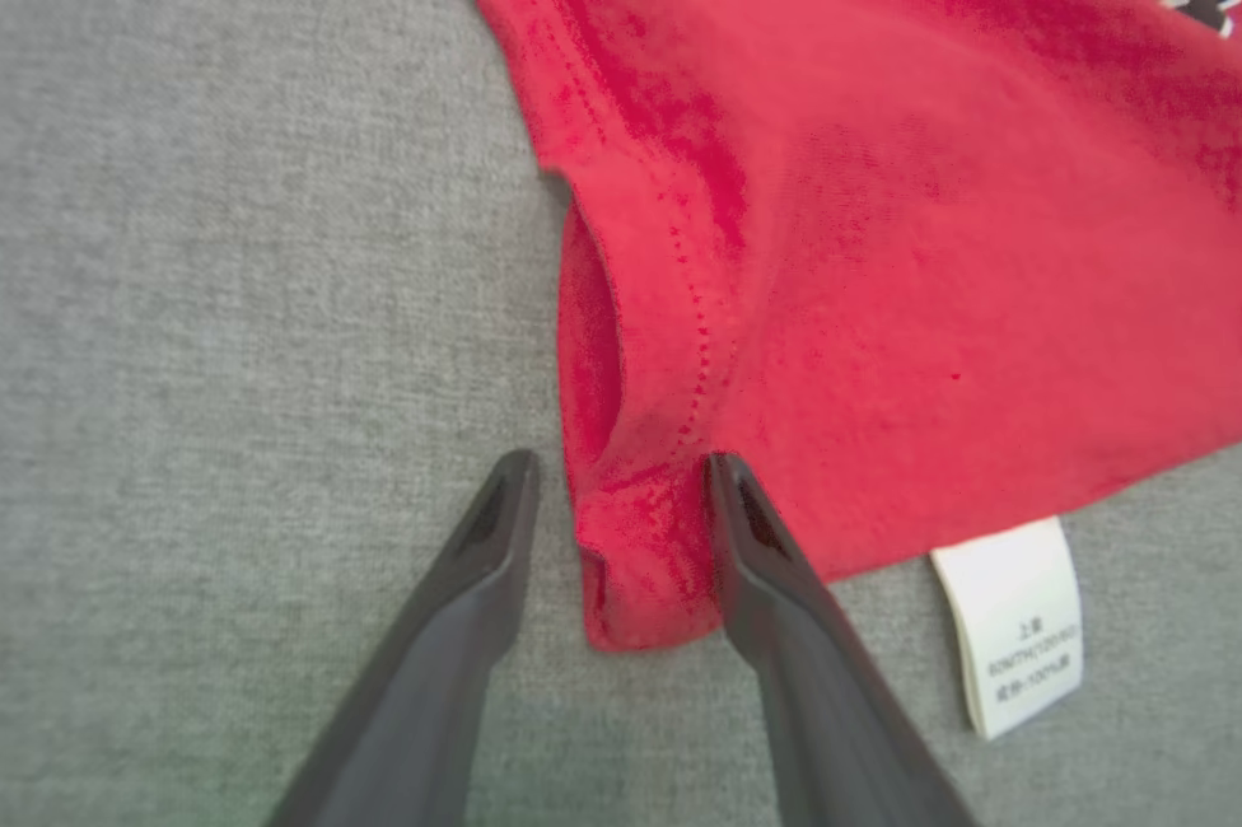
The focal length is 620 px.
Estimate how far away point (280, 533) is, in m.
0.09
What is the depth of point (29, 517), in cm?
7.8
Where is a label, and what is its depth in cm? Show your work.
Pixel: (1018, 622)
Edges: (995, 535), (1039, 713)
Span in the image = √((1039 − 995)² + (713 − 535)²) = 183 px
Real span ≈ 3.3 cm
Depth = focal length × real span ÷ span in the image = 620 × 3.3 ÷ 183 = 11.2 cm
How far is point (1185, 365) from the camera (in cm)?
13.6
